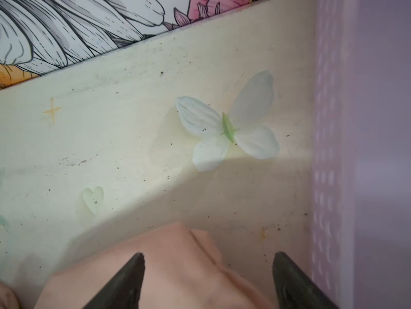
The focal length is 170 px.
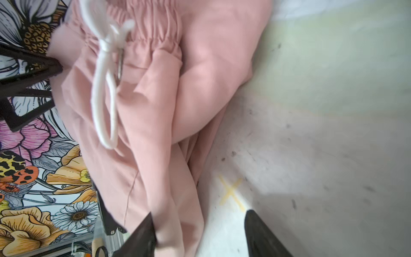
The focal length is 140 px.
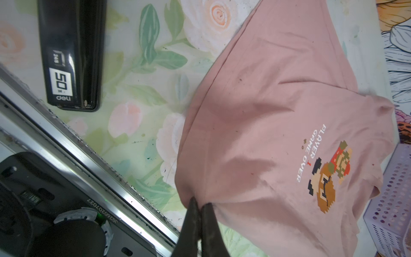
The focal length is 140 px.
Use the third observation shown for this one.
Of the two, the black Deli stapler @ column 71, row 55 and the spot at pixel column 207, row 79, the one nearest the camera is the black Deli stapler @ column 71, row 55.
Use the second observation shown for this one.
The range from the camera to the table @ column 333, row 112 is 0.076 metres.
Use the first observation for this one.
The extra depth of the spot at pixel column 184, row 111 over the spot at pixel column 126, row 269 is 0.121 metres.
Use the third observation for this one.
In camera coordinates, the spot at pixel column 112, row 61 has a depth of 0.165 metres.
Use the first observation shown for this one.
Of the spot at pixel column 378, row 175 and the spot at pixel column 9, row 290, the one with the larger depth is the spot at pixel column 9, row 290.
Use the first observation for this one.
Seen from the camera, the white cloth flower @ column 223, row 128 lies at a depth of 0.184 metres.
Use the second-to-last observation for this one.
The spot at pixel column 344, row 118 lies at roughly 0.072 metres from the camera.
